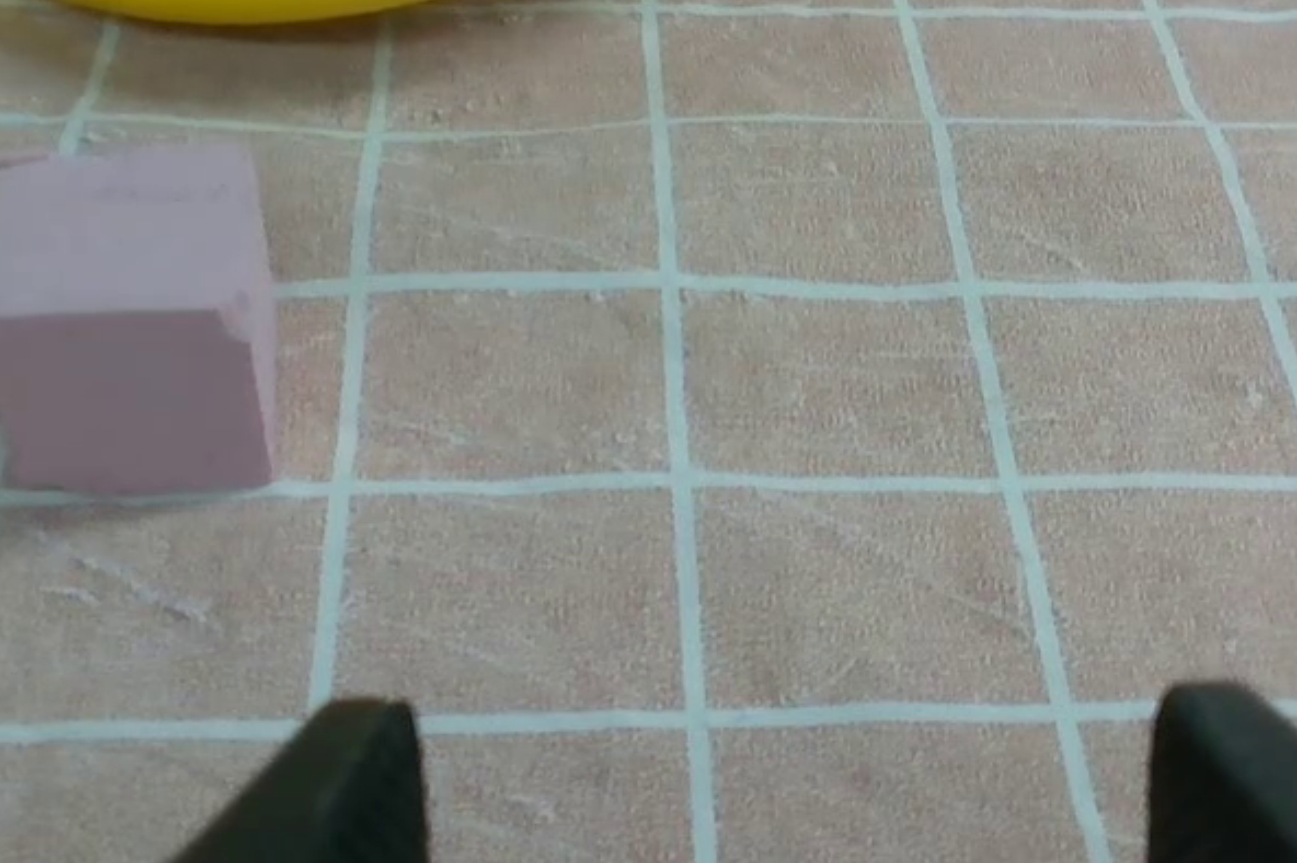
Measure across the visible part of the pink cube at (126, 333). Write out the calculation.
Actual span ≈ 4.7 cm
Edges: (119, 153), (133, 492)
Apparent span = √((133 − 119)² + (492 − 153)²) = 339 px
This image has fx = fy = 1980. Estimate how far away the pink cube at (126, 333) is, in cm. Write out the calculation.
Distance = focal length × actual span / apparent span = 1980 × 4.7 / 339 = 27.5 cm
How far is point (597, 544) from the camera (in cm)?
27.5
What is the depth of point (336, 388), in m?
0.29
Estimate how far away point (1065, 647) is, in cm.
26.6
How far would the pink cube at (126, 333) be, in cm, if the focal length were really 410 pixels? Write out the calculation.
Distance = focal length × actual span / apparent span = 410 × 4.7 / 339 = 5.7 cm
